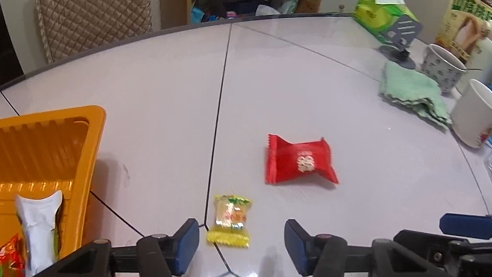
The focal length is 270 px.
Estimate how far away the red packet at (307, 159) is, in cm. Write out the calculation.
Physical size: about 6.1 cm
Edges: (267, 159), (331, 159)
Apparent size = 331 - 267 = 64 px
Depth = focal length * physical size / apparent size = 270 * 6.1 / 64 = 25.7 cm
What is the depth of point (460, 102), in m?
0.30
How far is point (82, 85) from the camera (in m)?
0.31
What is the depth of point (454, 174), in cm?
27.6
